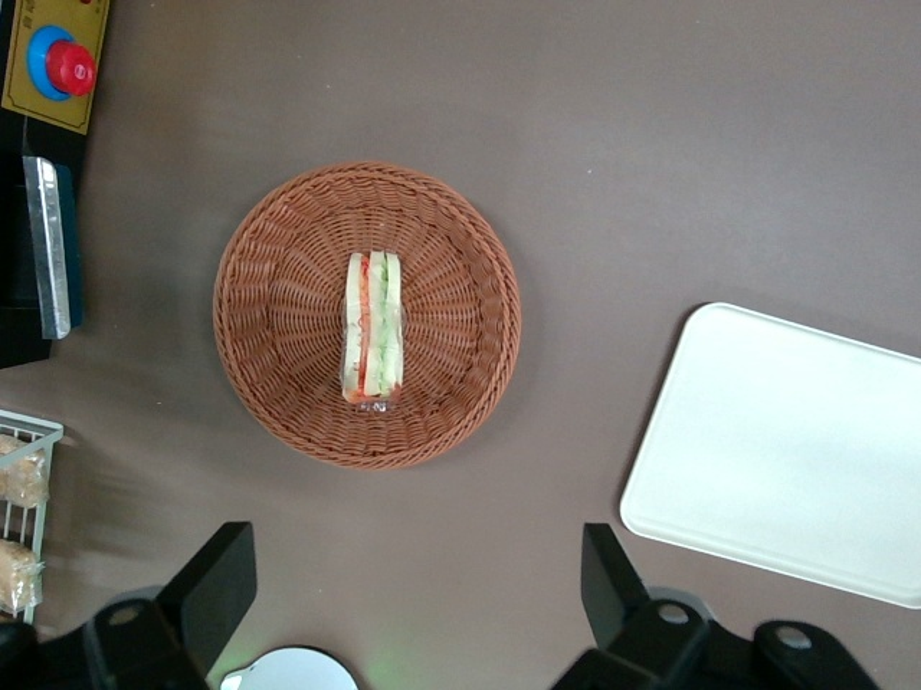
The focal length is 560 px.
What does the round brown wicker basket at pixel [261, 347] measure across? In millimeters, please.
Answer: 292 millimeters
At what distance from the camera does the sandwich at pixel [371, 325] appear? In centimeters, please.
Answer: 49 centimeters
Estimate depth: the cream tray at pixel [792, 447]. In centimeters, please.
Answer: 59 centimeters
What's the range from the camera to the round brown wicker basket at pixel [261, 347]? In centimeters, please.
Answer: 57 centimeters
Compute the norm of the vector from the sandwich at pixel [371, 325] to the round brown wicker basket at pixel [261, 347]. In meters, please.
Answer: 0.14 meters
